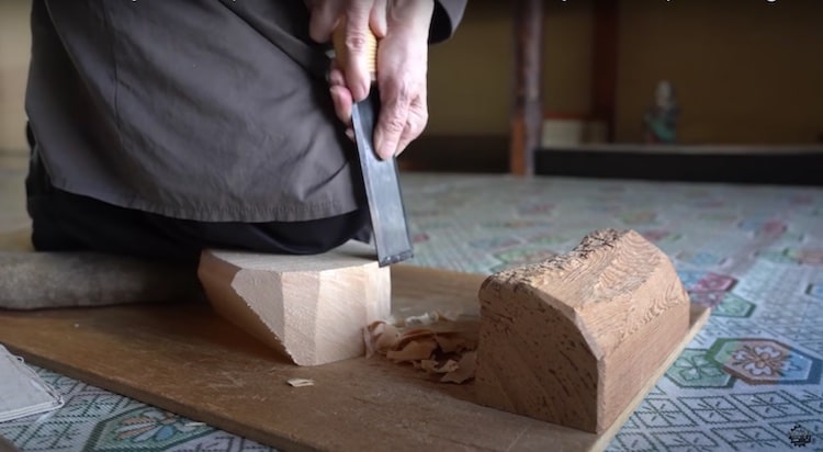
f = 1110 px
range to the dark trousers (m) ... 1.044
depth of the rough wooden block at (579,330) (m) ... 0.768
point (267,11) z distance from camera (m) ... 0.950
